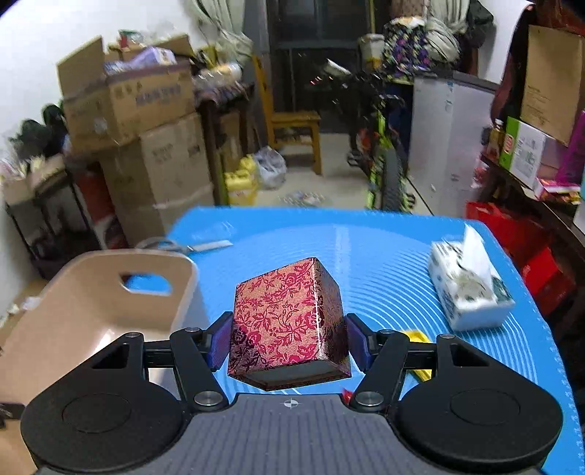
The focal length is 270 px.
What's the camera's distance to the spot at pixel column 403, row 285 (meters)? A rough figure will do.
0.38
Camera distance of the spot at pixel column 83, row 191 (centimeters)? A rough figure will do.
79
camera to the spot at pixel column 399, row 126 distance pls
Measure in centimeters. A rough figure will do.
187
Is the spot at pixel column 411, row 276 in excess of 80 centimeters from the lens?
No
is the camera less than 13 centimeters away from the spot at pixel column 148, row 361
Yes
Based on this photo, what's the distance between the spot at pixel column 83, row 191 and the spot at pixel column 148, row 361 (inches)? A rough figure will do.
42
